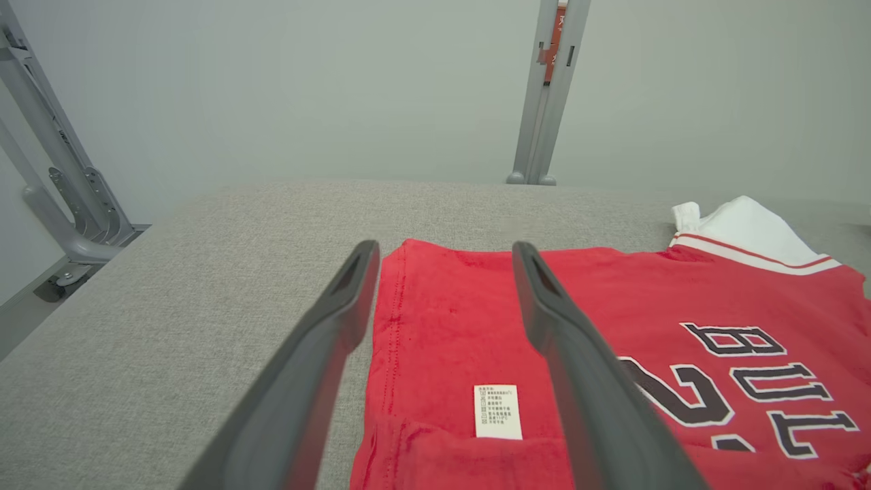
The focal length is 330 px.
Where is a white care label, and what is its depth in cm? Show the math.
Pixel: (497, 409)
Opposite edges: (475, 413), (518, 412)
Apparent span = sqrt((518 - 475)**2 + (413 - 412)**2) = 43 px
Physical span ~ 2.6 cm
Distance from the camera = focal length * physical span / apparent span = 330 * 2.6 / 43 = 20.0 cm
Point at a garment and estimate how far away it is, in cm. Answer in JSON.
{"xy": [733, 325], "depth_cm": 24.6}
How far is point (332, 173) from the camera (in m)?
0.76
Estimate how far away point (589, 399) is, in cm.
6.4
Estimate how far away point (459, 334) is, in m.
0.23
